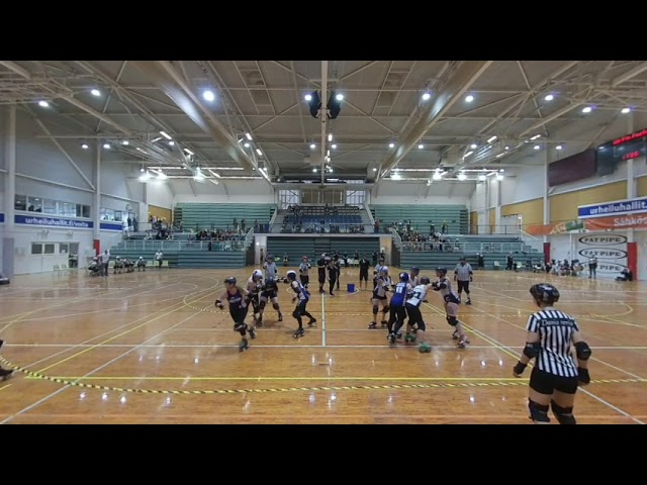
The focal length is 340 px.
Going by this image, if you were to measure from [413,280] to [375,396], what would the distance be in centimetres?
409

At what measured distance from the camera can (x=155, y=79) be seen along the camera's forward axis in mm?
13062

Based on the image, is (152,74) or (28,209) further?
(28,209)

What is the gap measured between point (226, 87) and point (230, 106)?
3.03m

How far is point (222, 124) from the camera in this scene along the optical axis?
874 inches

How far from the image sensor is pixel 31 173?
2489cm

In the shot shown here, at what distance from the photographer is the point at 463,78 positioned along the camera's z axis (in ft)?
46.2

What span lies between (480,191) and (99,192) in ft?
143

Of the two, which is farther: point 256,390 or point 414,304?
point 414,304

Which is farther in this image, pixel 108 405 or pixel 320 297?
pixel 320 297

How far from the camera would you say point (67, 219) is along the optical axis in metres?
28.2

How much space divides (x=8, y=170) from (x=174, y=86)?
54.0 feet

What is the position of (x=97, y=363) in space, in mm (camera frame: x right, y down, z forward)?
(-4541, 2428, 6809)

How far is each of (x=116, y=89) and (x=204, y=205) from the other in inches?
1162

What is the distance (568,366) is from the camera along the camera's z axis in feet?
11.0

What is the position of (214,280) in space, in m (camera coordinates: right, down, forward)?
(-7.13, 2.49, 22.22)

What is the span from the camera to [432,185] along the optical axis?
46.7 metres

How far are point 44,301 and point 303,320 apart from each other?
11186 mm

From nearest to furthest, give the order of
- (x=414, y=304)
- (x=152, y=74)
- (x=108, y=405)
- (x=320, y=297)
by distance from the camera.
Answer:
(x=108, y=405) → (x=414, y=304) → (x=152, y=74) → (x=320, y=297)

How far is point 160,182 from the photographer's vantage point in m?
43.4

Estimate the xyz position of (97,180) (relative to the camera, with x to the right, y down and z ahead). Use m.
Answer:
(-20.81, -5.73, 31.20)

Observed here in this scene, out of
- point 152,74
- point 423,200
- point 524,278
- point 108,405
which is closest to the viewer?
point 108,405

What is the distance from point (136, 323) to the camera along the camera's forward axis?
1021cm
